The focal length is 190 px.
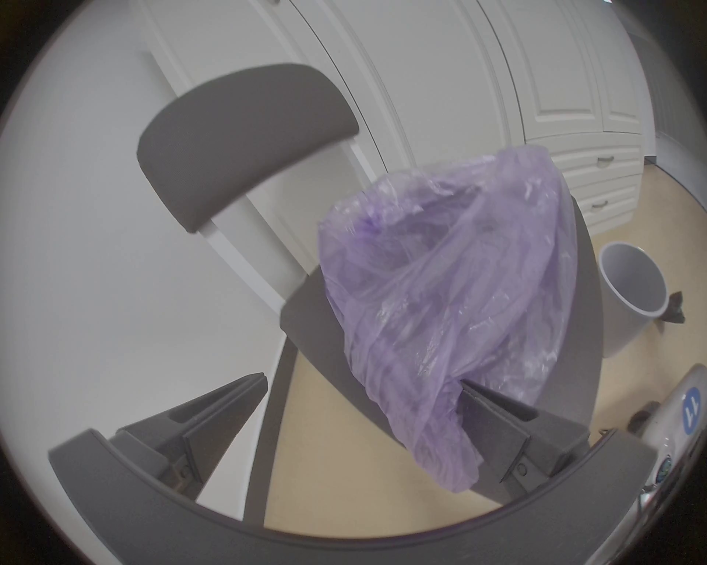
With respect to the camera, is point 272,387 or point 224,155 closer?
point 224,155

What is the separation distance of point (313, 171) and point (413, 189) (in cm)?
31.1

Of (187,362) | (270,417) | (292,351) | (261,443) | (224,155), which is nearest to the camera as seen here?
(224,155)

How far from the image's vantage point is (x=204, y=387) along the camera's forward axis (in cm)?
42.3

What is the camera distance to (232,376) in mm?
519

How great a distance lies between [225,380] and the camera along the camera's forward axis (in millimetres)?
491

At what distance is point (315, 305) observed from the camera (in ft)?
0.851

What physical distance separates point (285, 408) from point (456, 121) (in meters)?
1.059

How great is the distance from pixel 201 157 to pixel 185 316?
46.3 centimetres

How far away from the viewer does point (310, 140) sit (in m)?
0.276

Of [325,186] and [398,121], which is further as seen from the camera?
[325,186]

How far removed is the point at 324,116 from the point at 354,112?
124 mm

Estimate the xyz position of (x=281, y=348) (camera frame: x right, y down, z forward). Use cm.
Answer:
(-30.0, 27.2, 74.9)

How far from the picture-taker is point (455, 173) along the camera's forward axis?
230mm

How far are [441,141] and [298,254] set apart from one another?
54.3cm

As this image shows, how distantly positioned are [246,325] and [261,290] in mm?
447

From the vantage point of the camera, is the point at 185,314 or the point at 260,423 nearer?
the point at 185,314

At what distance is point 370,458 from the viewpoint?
40.8 cm

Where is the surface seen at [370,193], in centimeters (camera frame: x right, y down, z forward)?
(2.4, -12.7, 25.2)

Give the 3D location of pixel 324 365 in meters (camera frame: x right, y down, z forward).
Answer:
(-0.030, 0.086, 0.191)

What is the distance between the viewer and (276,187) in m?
0.488

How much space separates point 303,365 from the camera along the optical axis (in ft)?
2.481

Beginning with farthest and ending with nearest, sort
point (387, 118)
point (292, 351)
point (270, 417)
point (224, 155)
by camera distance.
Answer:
point (292, 351) > point (270, 417) > point (387, 118) > point (224, 155)
